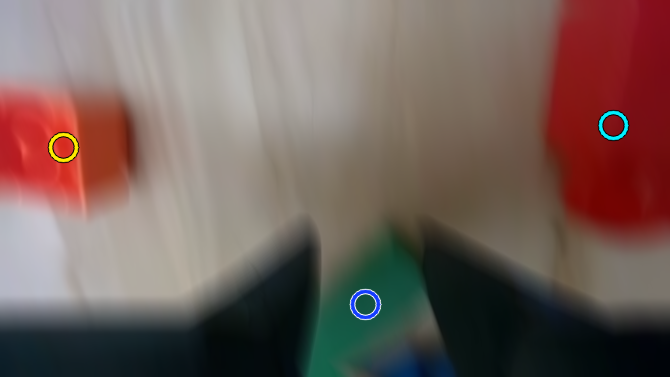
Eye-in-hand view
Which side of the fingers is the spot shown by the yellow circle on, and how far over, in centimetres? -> The TCP must translate sideways to align with the spot shown by the yellow circle, by 9.4 centimeters to the left.
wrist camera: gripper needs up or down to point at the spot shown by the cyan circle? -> To be aimed dead at the spot shown by the cyan circle, I should move in my camera view up.
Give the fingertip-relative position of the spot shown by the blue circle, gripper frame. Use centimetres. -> From the current fingertip position, the spot shown by the blue circle is reached by moving 0.0 centimeters to the left, 2.3 centimeters down and 0.3 centimeters forward.
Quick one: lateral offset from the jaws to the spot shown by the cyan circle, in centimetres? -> With respect to the gripper tips, the lateral displacement of the spot shown by the cyan circle is 5.1 centimeters to the right.
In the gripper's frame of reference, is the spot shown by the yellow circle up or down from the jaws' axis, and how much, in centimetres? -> In the tool frame, the up-or-down offset from the tool line to the spot shown by the yellow circle is 3.3 centimeters up.
